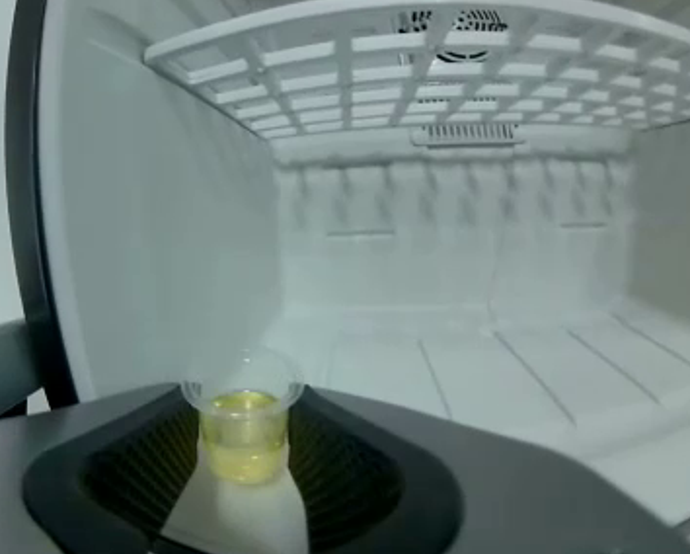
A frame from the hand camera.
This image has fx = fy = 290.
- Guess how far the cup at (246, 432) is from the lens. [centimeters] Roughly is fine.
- 10 cm.
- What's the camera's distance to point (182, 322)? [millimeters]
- 108 mm.
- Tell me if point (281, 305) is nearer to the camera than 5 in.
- Nope.
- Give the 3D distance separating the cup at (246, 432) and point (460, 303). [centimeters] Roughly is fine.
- 22 cm.
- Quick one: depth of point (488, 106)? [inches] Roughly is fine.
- 7 in.
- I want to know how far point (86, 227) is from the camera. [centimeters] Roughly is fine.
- 6 cm.
